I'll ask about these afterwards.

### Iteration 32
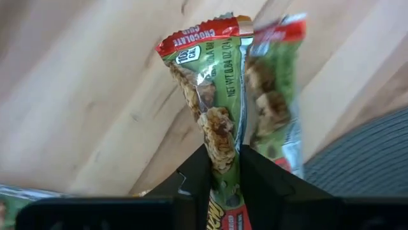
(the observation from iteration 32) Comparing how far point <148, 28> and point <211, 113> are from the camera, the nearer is point <211, 113>.

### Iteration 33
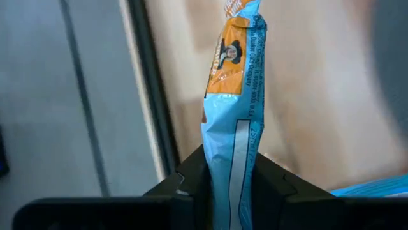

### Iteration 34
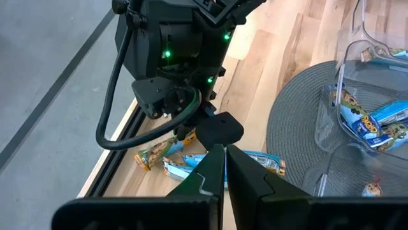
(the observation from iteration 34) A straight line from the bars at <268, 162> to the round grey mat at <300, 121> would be 11 cm long.
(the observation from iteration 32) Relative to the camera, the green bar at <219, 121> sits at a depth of 9 cm.
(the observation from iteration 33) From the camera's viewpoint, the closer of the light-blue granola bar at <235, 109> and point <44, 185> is the light-blue granola bar at <235, 109>.
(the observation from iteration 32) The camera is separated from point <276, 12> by 13 cm.
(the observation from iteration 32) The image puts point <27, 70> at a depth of 12 cm.
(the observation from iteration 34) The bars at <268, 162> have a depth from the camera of 33 cm.
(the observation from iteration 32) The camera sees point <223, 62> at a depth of 8 cm.
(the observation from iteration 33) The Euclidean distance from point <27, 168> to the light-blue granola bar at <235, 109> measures 233 cm.
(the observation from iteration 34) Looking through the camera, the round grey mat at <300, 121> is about 38 cm away.
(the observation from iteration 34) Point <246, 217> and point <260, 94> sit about 36 cm from each other.
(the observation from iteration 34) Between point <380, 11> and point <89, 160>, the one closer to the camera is point <380, 11>.
